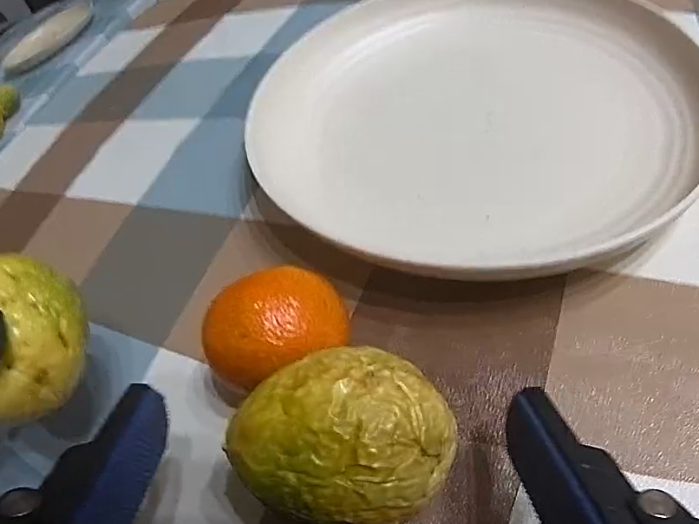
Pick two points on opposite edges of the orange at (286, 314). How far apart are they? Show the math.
Real size ≈ 4.1 cm
Edges: (202, 355), (336, 290)
Size in pixels = √((336 - 202)² + (355 - 290)²) = 149 px
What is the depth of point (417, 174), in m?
0.19
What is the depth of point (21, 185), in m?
0.29
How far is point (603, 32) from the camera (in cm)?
20.6
